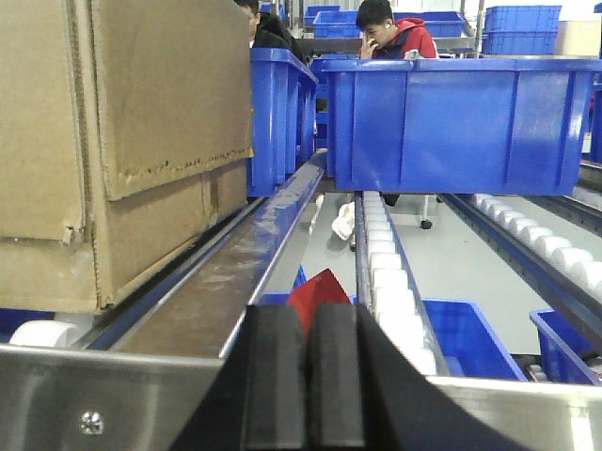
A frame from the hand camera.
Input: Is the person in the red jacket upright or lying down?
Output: Upright
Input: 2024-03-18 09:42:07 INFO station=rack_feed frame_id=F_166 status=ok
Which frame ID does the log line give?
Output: F_166
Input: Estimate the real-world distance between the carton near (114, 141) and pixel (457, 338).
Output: roughly 0.967 meters
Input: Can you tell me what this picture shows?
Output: A low view along a metal rack with rows of white rollers, with brown cardboard on the left, blue bins further back and people in the background.
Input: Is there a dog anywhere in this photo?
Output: No, there is no dog in view.
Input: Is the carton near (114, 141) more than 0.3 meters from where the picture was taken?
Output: no
